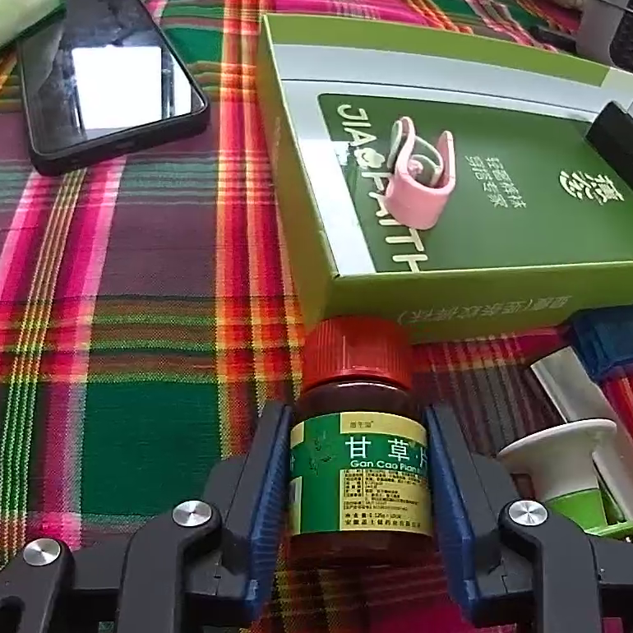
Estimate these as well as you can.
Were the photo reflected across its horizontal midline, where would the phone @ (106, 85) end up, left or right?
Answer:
Left
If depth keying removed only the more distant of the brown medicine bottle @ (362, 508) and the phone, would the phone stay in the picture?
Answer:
No
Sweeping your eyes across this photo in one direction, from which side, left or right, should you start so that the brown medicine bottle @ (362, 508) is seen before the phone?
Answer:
Right
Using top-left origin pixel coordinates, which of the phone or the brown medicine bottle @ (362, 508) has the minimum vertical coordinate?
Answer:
The phone
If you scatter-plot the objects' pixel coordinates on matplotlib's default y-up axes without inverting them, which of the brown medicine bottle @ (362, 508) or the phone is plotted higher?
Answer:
The brown medicine bottle
